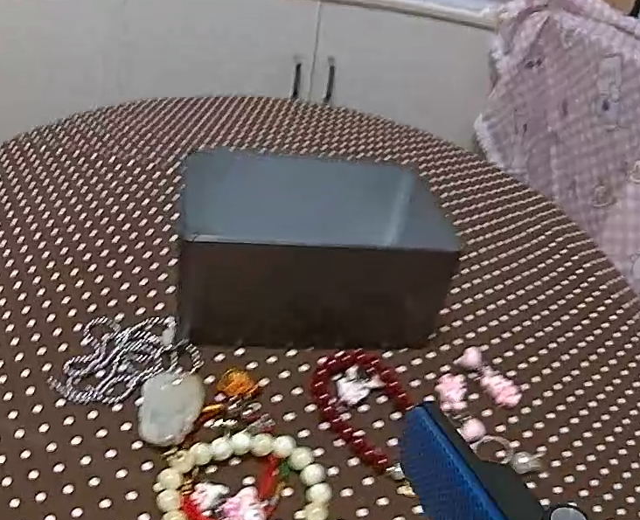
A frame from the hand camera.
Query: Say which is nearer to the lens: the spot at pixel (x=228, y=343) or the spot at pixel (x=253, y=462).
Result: Looking at the spot at pixel (x=228, y=343) and the spot at pixel (x=253, y=462), what sits nearer the lens is the spot at pixel (x=253, y=462).
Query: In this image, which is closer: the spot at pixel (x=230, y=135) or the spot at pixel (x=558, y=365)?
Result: Of the spot at pixel (x=230, y=135) and the spot at pixel (x=558, y=365), the one in front from the camera's view is the spot at pixel (x=558, y=365).
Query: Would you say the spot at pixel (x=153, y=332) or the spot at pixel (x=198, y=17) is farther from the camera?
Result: Of the pair the spot at pixel (x=153, y=332) and the spot at pixel (x=198, y=17), the one farther out is the spot at pixel (x=198, y=17).
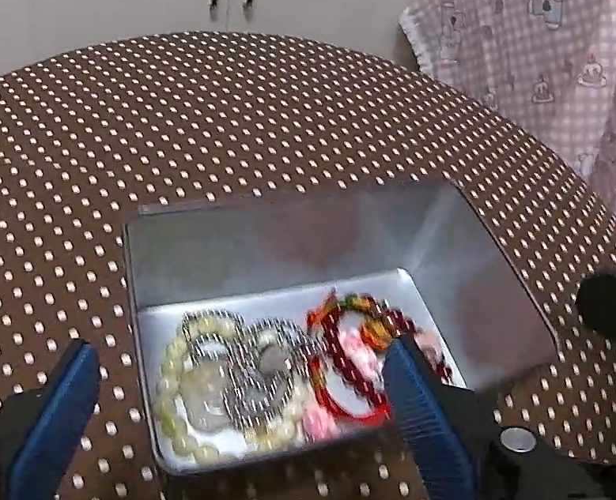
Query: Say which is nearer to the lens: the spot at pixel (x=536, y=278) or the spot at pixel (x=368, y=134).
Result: Looking at the spot at pixel (x=536, y=278) and the spot at pixel (x=368, y=134), what sits nearer the lens is the spot at pixel (x=536, y=278).
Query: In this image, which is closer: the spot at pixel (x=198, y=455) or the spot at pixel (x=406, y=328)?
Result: Of the spot at pixel (x=198, y=455) and the spot at pixel (x=406, y=328), the one in front from the camera's view is the spot at pixel (x=198, y=455).
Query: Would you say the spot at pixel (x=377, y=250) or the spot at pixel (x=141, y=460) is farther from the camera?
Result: Of the pair the spot at pixel (x=377, y=250) and the spot at pixel (x=141, y=460), the one farther out is the spot at pixel (x=377, y=250).
